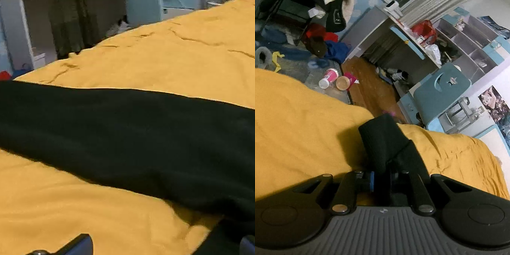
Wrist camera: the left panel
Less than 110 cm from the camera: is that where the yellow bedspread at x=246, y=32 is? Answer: Yes
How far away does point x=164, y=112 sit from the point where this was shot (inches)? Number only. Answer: 14.7
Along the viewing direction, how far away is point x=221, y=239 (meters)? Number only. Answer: 0.199
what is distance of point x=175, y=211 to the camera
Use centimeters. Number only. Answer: 24.9
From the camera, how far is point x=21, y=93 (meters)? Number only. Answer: 0.449
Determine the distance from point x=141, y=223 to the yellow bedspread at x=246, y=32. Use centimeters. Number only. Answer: 67.2
